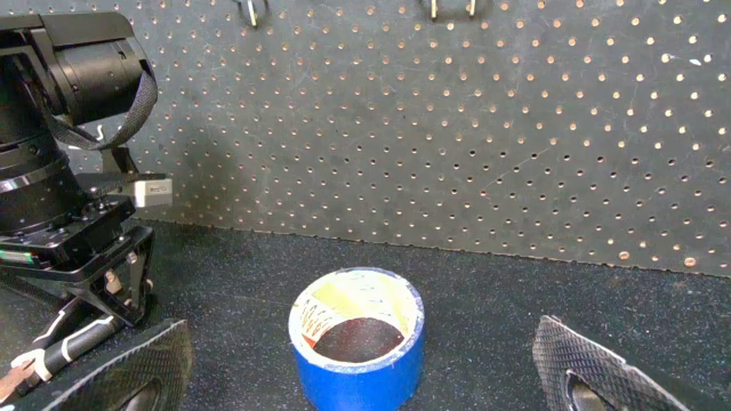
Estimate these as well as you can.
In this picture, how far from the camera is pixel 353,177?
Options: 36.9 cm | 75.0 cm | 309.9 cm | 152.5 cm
36.9 cm

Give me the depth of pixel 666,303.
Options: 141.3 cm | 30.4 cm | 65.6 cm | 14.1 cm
30.4 cm

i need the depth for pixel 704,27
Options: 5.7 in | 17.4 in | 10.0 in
10.0 in

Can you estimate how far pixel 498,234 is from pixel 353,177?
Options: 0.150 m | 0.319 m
0.150 m

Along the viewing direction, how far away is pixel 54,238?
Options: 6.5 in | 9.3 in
9.3 in

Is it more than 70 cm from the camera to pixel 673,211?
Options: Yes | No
No

